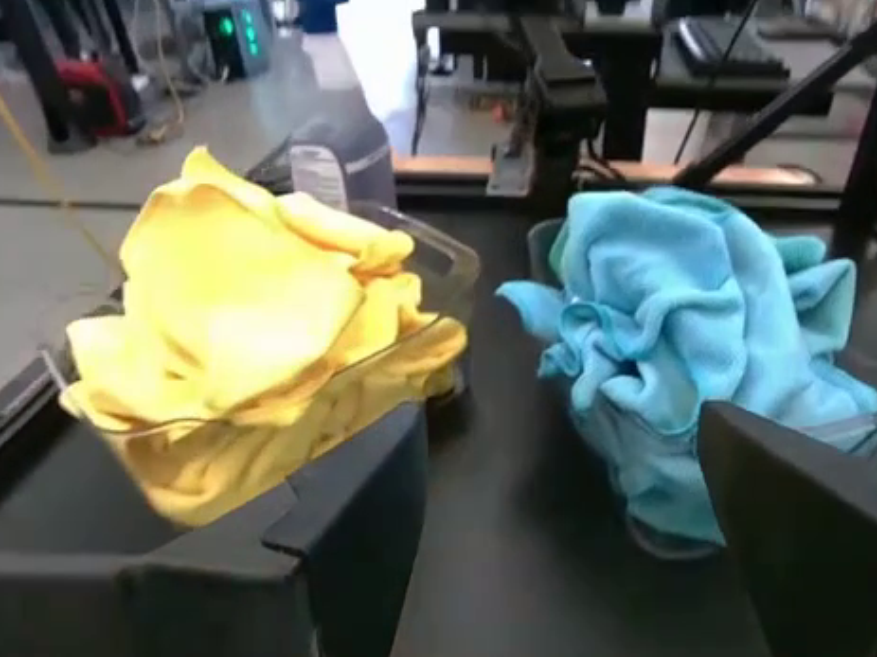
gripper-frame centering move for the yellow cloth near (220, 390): left 154mm and down 75mm
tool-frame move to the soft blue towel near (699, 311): right 88mm, down 42mm and forward 207mm
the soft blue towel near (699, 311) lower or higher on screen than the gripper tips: higher
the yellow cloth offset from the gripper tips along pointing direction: 178mm
